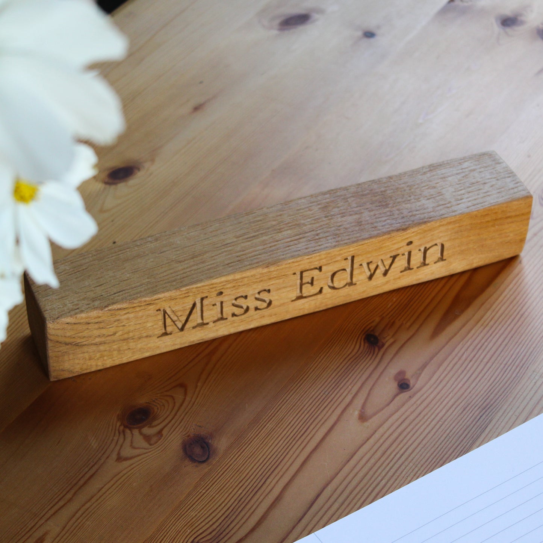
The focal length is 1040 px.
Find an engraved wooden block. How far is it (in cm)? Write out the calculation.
Pixel: (276, 263)
Endpoints: (32, 327), (530, 198)
Apparent size = sqrt((530 - 32)^2 + (327 - 198)^2) = 514 px
Actual size: about 25.6 cm
Distance = focal length * actual size / apparent size = 1040 * 25.6 / 514 = 51.8 cm
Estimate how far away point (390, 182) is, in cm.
54.1
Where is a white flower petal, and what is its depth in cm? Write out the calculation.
Pixel: (35, 248)
Endpoints: (20, 206), (53, 287)
Apparent size = sqrt((53 - 20)^2 + (287 - 206)^2) = 87 px
Actual size: about 2.8 cm
Distance = focal length * actual size / apparent size = 1040 * 2.8 / 87 = 33.5 cm
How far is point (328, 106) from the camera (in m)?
0.642
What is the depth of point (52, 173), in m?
0.292
